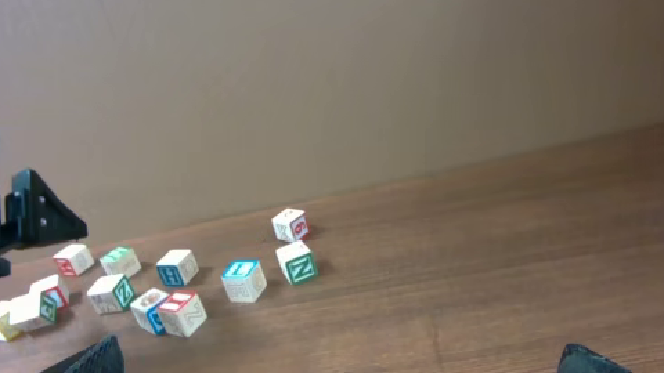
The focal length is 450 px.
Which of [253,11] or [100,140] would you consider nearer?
[253,11]

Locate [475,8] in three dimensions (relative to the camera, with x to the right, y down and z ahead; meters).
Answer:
(0.178, -0.220, 0.558)

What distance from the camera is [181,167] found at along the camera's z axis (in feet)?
2.068

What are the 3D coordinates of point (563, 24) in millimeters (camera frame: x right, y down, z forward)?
(295, -207, 568)

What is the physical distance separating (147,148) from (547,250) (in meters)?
0.510

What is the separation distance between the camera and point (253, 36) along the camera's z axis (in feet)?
1.855

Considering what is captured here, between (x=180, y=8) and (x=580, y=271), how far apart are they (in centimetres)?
52.0

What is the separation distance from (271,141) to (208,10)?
180mm

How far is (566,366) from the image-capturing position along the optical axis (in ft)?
0.291

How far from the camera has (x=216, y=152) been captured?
24.54 inches

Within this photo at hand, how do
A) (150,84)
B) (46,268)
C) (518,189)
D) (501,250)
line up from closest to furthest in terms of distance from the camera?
(501,250)
(518,189)
(150,84)
(46,268)

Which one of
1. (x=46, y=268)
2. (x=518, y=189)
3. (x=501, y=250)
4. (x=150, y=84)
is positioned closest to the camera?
(x=501, y=250)

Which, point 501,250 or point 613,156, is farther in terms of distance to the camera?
point 613,156

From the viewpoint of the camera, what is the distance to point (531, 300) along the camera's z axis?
358 millimetres

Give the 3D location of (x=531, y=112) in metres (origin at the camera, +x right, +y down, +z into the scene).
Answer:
(0.274, -0.101, 0.611)

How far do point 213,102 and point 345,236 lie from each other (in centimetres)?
25.1

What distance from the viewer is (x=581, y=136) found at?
0.625m

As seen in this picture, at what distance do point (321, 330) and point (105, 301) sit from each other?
9.86 inches

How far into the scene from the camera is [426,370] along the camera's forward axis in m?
0.317

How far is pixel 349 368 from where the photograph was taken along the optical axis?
0.336m

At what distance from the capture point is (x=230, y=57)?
0.574m

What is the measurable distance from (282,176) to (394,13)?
261 mm

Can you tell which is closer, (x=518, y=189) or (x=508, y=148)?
(x=518, y=189)
